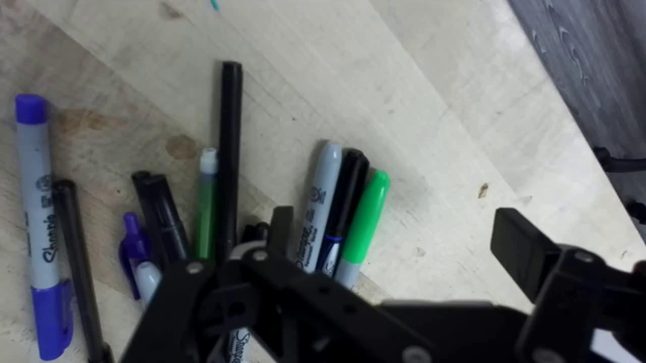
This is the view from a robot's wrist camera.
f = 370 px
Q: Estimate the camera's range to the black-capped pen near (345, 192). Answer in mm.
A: I'd estimate 176 millimeters.
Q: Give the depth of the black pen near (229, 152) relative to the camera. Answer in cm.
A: The black pen near (229, 152) sits about 15.9 centimeters away.
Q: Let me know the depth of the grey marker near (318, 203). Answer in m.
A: 0.176 meters, roughly.
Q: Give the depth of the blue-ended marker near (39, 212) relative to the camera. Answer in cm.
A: 15.6 centimeters, roughly.
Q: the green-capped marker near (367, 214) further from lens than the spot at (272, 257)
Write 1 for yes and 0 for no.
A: 1
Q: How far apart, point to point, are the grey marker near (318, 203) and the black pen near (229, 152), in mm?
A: About 47 millimeters, straight-line.
